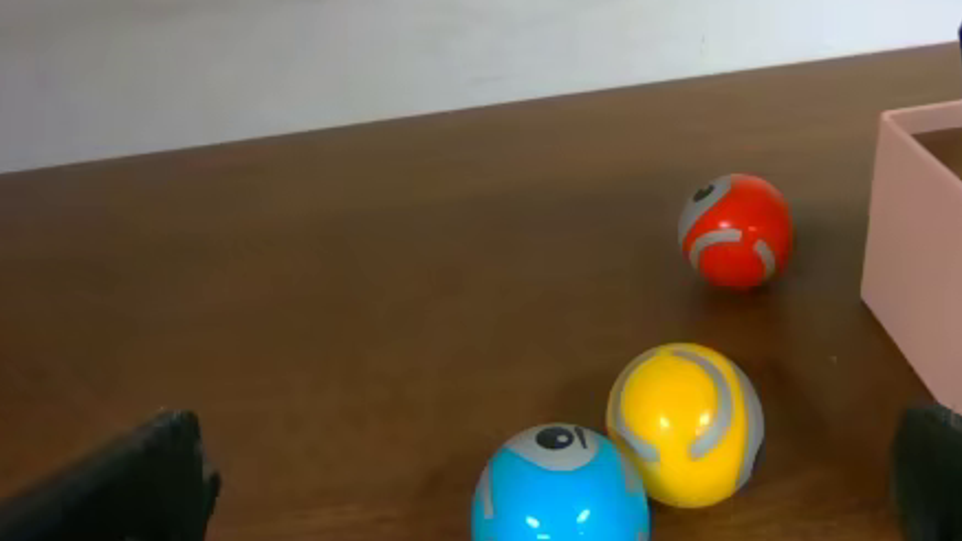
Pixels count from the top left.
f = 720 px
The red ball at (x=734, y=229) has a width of 2 in.
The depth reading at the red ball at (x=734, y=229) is 14 in.
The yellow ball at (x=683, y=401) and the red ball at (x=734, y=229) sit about 5 in from each other.
